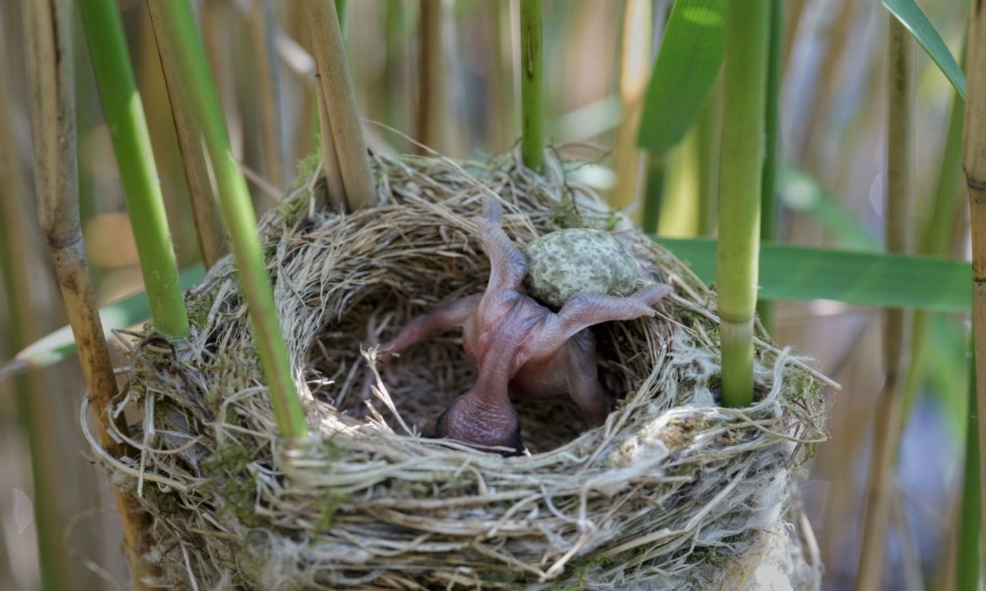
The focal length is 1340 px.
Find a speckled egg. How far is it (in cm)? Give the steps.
Pixel: (578, 265)
Endpoints: (530, 267), (636, 264)
Apparent size = sqrt((636 - 530)**2 + (267 - 264)**2) = 106 px
Real size ~ 1.8 cm
Distance from the camera = focal length * real size / apparent size = 1340 * 1.8 / 106 = 22.8 cm
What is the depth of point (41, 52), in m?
0.166
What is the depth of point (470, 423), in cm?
22.3
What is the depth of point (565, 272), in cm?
22.2
